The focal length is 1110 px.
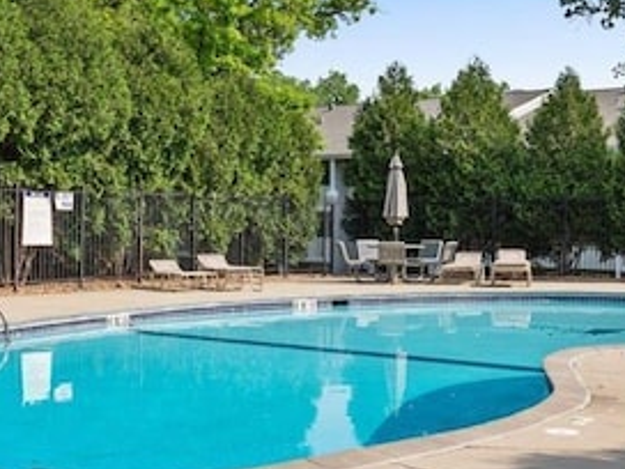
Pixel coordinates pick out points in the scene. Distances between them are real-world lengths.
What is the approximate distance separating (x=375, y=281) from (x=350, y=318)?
6.05 meters

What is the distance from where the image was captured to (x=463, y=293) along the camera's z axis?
20.7m

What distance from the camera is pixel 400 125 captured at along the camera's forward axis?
2812cm

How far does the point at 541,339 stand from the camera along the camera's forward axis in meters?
15.5

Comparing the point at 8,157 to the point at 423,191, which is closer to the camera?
the point at 8,157

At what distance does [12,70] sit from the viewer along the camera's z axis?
19.2 meters

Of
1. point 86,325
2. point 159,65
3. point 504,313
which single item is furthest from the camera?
point 159,65

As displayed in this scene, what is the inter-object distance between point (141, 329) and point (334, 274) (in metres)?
11.7

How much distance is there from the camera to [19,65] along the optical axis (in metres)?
19.5

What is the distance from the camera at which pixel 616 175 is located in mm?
24949

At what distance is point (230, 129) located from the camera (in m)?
24.5

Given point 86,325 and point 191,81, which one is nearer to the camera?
point 86,325

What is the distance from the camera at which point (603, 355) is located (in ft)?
36.7

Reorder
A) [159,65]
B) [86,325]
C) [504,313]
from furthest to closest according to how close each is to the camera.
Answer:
[159,65] > [504,313] > [86,325]

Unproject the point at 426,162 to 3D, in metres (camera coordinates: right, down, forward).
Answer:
(2.79, -1.79, 27.56)

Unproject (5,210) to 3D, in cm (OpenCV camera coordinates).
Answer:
(-555, -44, 1982)

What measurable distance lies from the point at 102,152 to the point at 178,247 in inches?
118

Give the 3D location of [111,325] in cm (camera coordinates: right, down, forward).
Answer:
(-294, 132, 1613)

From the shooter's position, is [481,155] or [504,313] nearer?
[504,313]

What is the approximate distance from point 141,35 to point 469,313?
9.50 meters

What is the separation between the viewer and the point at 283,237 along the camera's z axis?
26.0 meters

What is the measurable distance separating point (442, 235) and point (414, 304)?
7567mm

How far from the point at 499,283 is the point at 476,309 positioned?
3067mm
